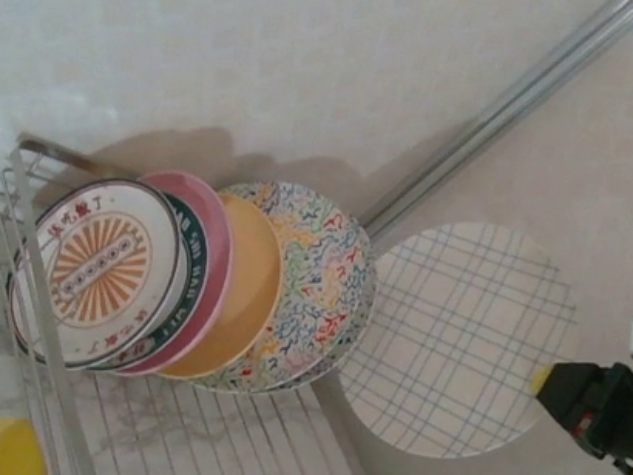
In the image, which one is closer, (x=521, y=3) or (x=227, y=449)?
(x=227, y=449)

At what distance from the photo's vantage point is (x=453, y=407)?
56.6 centimetres

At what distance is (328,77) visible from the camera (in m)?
0.67

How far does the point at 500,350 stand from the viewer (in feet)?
1.88

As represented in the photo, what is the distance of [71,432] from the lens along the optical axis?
420 millimetres

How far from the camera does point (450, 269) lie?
2.088 ft

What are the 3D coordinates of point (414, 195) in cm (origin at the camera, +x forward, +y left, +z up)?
(89.1, -14.5, 6.2)

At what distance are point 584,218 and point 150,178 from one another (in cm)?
53.0

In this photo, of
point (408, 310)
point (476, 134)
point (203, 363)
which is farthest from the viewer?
point (476, 134)

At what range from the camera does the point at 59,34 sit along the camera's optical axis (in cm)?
51.0

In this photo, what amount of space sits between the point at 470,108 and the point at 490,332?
1.196 ft

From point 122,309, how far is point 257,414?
0.932ft

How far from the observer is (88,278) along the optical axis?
54.6cm

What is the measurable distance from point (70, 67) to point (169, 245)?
7.07 inches

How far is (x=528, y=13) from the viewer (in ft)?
2.38

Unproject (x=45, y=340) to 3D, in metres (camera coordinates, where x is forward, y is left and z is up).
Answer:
(0.450, 0.202, -0.077)

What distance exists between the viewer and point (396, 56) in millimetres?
688

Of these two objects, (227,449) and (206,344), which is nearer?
(206,344)

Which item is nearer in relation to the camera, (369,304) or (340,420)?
(369,304)

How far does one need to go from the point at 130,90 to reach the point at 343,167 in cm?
31.7

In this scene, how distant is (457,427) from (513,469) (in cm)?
24.5

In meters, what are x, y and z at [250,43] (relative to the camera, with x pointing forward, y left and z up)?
(0.595, 0.063, 0.187)

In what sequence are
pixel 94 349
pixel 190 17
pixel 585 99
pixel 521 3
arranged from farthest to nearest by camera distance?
1. pixel 585 99
2. pixel 521 3
3. pixel 190 17
4. pixel 94 349
